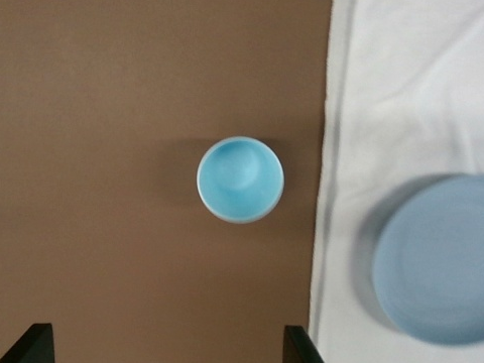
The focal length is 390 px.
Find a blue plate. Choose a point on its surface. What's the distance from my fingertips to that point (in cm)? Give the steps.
Where the fingertips would meet: pixel (168, 347), depth: about 16.4 cm
Blue plate: pixel (447, 258), depth: about 43.7 cm
Forward = object depth - fingertip depth = 43.7 - 16.4 = 27.3 cm
Right of the fingertips: about 29.7 cm
Down from the fingertips: about 0.4 cm
Distance = sqrt(forward^2 + right^2 + down^2) = sqrt(27.3^2 + 29.7^2 + 0.4^2) = 40.3 cm
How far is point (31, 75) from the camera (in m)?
0.41
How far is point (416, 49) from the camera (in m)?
0.39
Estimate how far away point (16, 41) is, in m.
0.41
